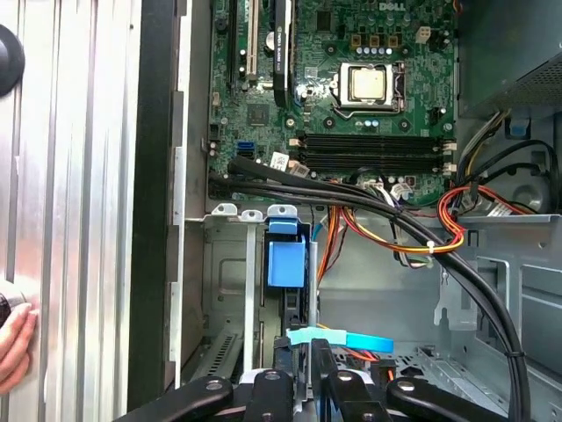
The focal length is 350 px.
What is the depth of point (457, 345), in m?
0.330
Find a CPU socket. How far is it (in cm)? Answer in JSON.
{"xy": [363, 87], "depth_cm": 34.2}
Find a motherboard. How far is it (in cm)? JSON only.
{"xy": [330, 88], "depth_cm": 34.6}
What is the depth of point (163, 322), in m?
0.188
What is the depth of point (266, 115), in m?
0.347
